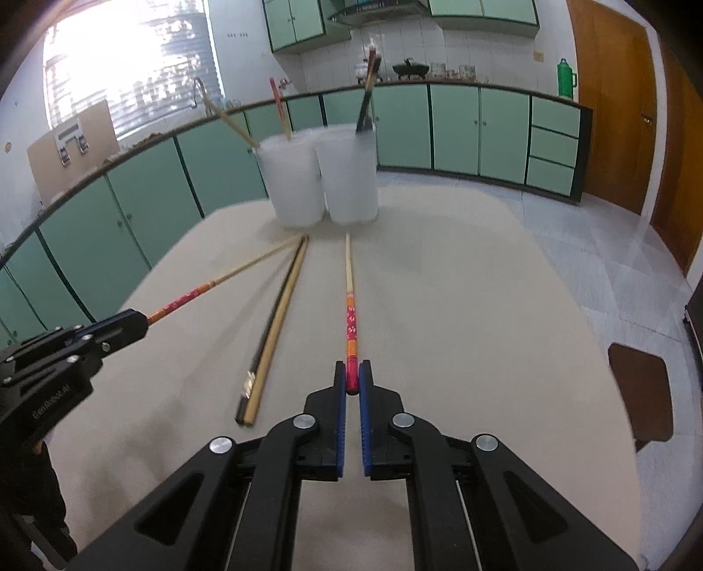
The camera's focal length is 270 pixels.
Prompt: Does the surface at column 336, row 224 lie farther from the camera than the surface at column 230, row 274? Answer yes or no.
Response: Yes.

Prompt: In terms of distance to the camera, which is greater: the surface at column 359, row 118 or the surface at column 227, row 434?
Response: surface at column 359, row 118

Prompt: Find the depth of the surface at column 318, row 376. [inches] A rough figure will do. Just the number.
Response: 7

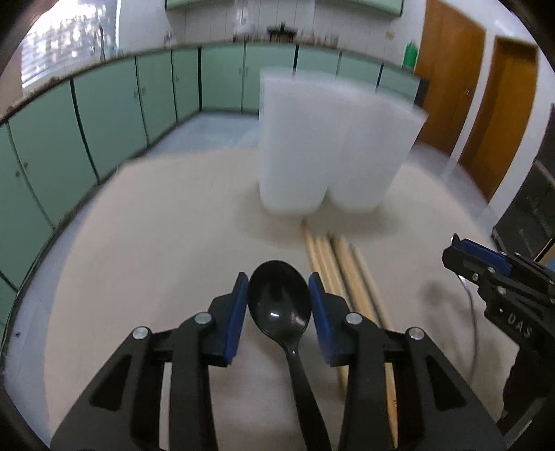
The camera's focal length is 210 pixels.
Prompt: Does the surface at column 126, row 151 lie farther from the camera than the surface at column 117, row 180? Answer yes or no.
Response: Yes.

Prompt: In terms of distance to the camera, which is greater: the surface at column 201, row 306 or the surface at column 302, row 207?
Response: surface at column 302, row 207

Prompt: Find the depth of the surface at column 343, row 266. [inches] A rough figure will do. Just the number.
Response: 6

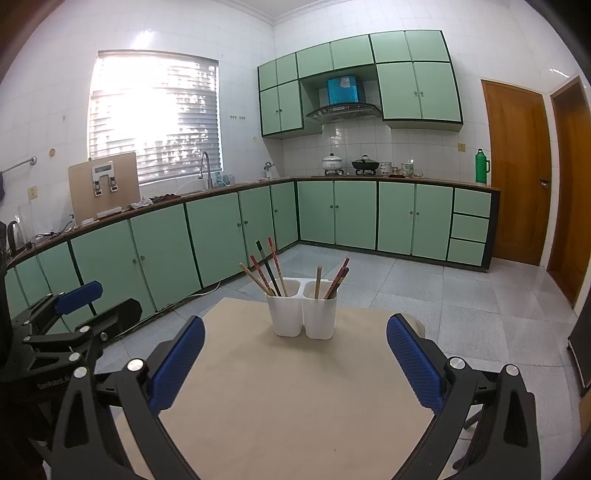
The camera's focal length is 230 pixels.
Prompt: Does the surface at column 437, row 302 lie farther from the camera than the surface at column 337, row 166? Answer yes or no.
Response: No.

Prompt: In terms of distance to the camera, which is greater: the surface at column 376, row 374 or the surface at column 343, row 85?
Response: surface at column 343, row 85

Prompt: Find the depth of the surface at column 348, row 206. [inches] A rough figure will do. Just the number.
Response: 87

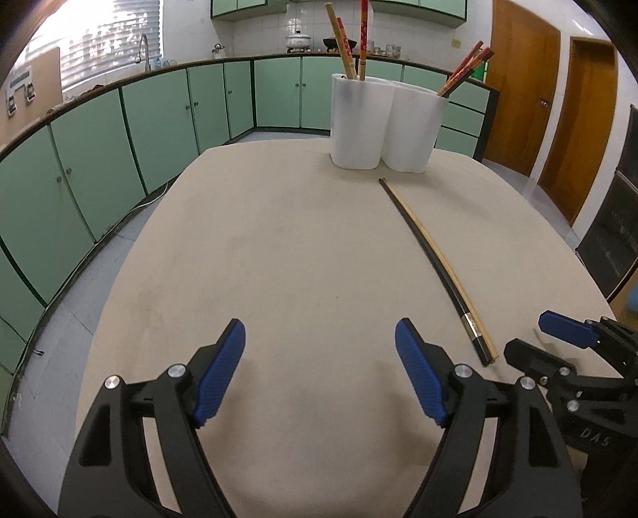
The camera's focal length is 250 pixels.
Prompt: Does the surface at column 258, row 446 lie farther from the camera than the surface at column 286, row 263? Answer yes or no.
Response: No.

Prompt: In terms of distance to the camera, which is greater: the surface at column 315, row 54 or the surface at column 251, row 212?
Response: surface at column 315, row 54

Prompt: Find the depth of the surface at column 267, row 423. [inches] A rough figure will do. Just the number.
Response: 4

